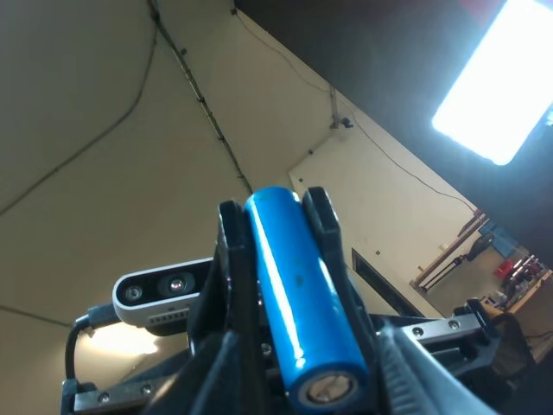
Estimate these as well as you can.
(1) The surface at (441, 81) vs the surface at (57, 120): is the first one farther from the camera? Answer yes or no.
Solution: No.
(2) The surface at (21, 118) vs the surface at (466, 239): is the first one farther from the camera? Answer yes or no.
Solution: No.
(3) The surface at (232, 144) vs the surface at (22, 98): is the first one farther from the camera? Answer yes or no.
Solution: Yes.
